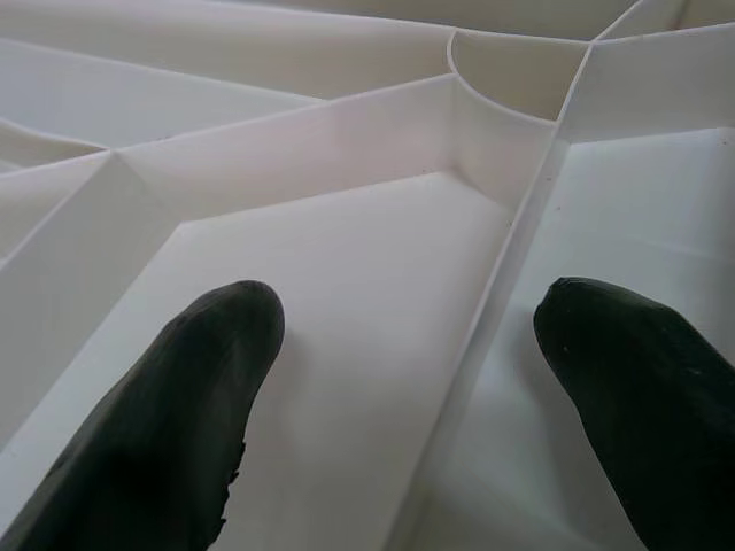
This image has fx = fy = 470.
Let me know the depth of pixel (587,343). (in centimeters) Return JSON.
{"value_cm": 8}
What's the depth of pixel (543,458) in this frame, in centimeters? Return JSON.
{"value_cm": 9}
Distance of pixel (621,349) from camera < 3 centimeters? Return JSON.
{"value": false}
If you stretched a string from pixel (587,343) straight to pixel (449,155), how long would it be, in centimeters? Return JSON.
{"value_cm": 8}
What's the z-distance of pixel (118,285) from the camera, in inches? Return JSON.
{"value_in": 6}
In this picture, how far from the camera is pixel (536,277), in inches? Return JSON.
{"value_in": 5}
